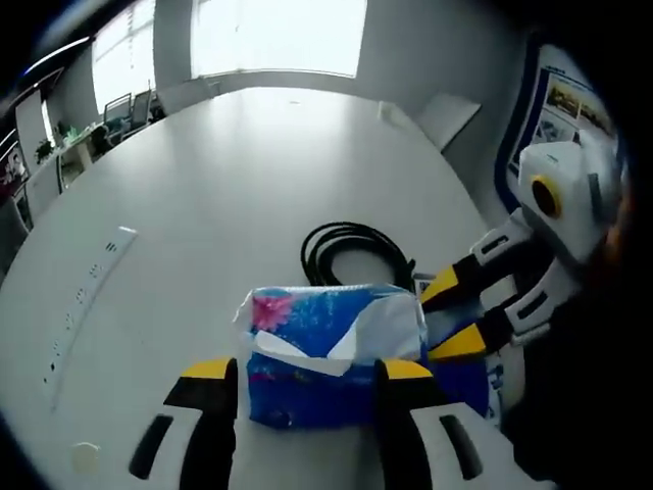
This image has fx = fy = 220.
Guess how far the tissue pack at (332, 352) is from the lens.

That's 0.114 m.

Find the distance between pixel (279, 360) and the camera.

Looks like 0.115 m.

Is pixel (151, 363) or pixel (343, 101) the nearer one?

It's pixel (151, 363).

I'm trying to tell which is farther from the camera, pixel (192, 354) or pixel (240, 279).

That would be pixel (240, 279).

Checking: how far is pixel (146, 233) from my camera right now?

It's 0.234 m away.

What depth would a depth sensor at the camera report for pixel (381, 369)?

Roughly 0.092 m.

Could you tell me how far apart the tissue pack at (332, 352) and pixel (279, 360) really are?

It's about 0.031 m.

